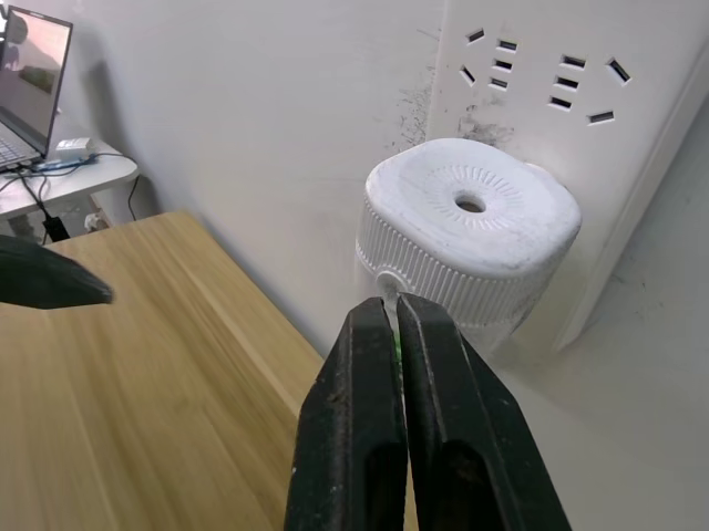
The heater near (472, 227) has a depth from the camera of 113 mm.
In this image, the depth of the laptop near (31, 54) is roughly 804 mm.
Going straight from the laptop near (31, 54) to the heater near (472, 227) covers 1022 mm.
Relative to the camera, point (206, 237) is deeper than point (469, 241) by 436 mm.
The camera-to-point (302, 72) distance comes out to 294 mm.
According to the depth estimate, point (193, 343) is 401 mm from the camera.
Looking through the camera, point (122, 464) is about 306 mm away.
